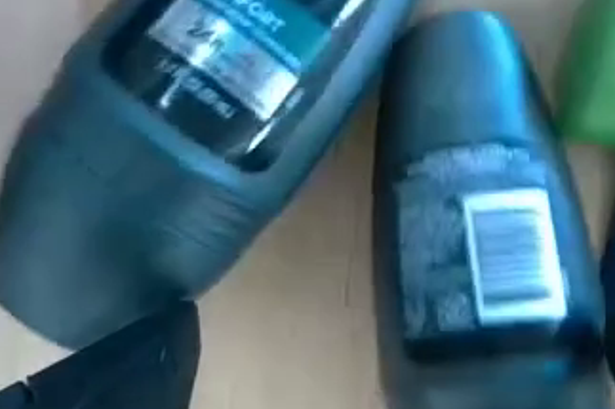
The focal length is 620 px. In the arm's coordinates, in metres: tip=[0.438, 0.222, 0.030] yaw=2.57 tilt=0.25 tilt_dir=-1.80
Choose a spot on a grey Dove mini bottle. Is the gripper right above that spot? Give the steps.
Grey Dove mini bottle: pixel (486, 252)
Where the gripper would land: (418, 334)
Error right in the image: about 0.009 m
Error up in the image: about 0.017 m
Image right, in the arm's axes = (cos(yaw), sin(yaw)) = (cos(2.57), sin(2.57)) = (-0.841, 0.541)
Image up, in the arm's axes = (-sin(yaw), cos(yaw)) = (-0.541, -0.841)
Move = error right * image right + error up * image up = 0.009 * (-0.841, 0.541) + 0.017 * (-0.541, -0.841) = (-0.017, -0.009) m
New position = tip + move = (0.438, 0.222) + (-0.017, -0.009) = (0.421, 0.213) m
Length of the move = sqrt((-0.017)^2 + (-0.009)^2) = 0.019 m
Lined up (within 0.02 m)? 0.019 < 0.02, so yes
